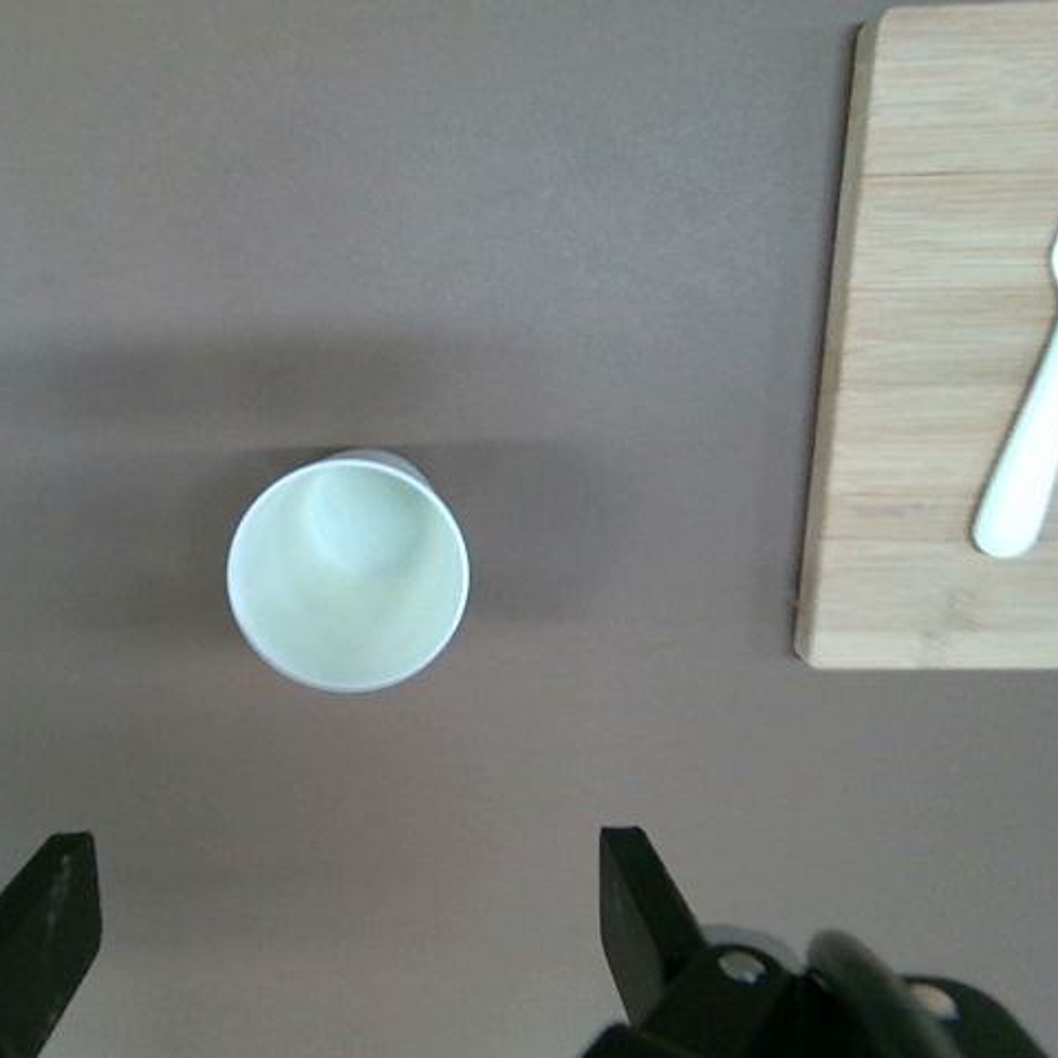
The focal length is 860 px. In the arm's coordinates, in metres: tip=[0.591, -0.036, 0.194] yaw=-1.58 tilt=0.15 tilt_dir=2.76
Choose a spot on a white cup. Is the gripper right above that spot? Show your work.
White cup: pixel (347, 560)
Spot straight below the gripper: (396, 565)
Offset right in the picture ≈ -0.021 m
Offset up in the picture ≈ 0.001 m
Picture right, in the arm's axes = (cos(yaw), sin(yaw)) = (cos(-1.58), sin(-1.58)) = (-0.009, -1.000)
Picture up, in the arm's axes = (-sin(yaw), cos(yaw)) = (1.000, -0.009)
Move = offset right × picture right + offset up × picture up = -0.021 × (-0.009, -1.000) + 0.001 × (1.000, -0.009) = (0.001, 0.021) m
Goal = tip + move = (0.591, -0.036) + (0.001, 0.021) = (0.592, -0.015) m
Length of the move = √(0.001² + 0.021²) = 0.021 m
Lined up (within 0.02 m)? 0.021 ≥ 0.02, so no
